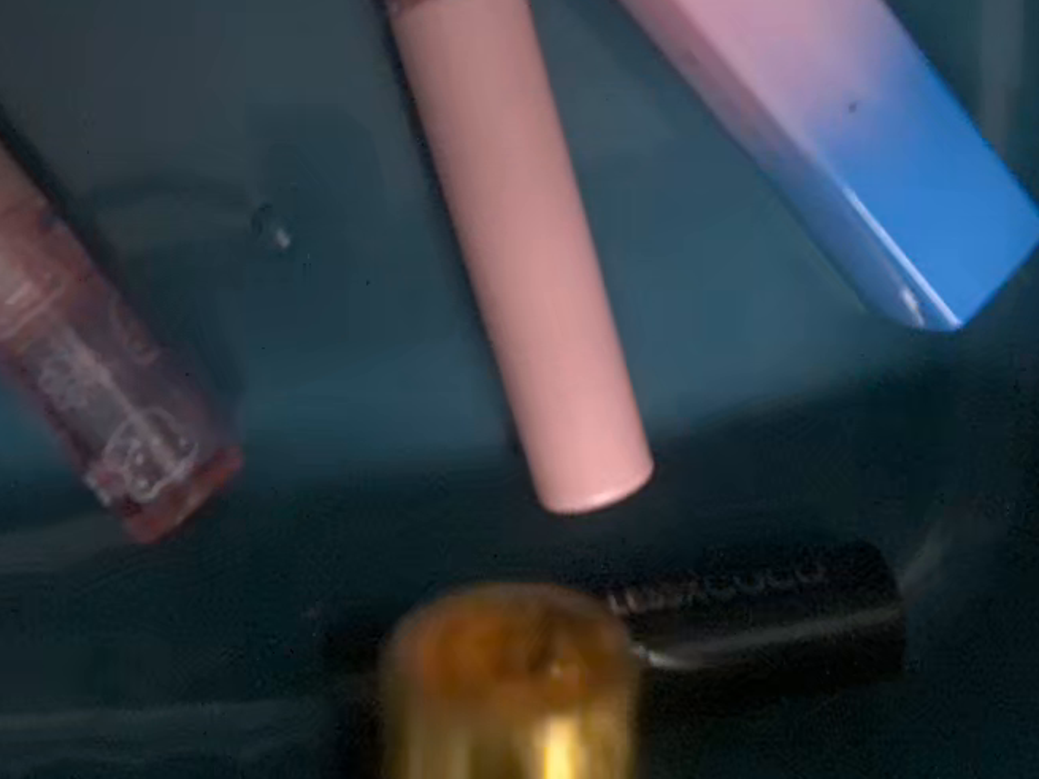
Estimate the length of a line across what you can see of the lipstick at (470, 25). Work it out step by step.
Physical size ≈ 1.6 cm
Edges: (396, 47), (529, 8)
Size in the image = √((529 - 396)² + (47 - 8)²) = 139 px
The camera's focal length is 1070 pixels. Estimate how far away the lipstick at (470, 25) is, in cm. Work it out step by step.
Distance = focal length × physical size / size in the image = 1070 × 1.6 / 139 = 12.3 cm
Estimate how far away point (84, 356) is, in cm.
12.2
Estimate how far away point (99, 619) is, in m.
0.147
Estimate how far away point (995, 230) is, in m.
0.135
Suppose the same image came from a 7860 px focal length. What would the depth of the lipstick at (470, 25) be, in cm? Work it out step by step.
Distance = focal length × physical size / size in the image = 7860 × 1.6 / 139 = 90.5 cm
